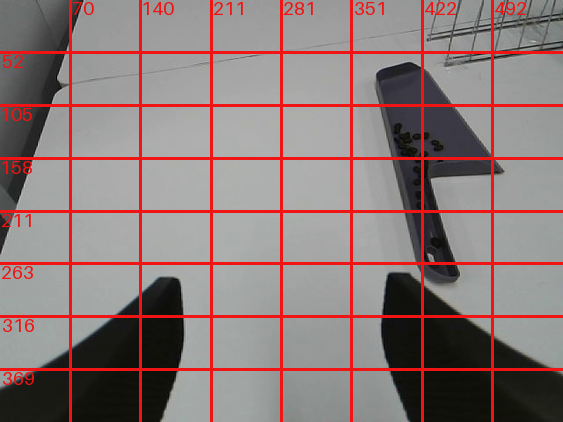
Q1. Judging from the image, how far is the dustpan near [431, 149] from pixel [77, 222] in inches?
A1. 16.3 inches

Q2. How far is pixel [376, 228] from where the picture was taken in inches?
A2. 17.6 inches

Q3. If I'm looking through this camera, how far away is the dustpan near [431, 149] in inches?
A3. 20.0 inches

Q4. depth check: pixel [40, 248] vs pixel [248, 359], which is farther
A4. pixel [40, 248]

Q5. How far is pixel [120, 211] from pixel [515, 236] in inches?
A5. 16.5 inches

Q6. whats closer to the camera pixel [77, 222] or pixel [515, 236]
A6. pixel [515, 236]

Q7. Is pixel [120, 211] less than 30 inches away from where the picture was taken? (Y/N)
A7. Y

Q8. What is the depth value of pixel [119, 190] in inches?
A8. 20.4 inches

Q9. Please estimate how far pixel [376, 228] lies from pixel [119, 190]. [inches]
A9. 11.9 inches

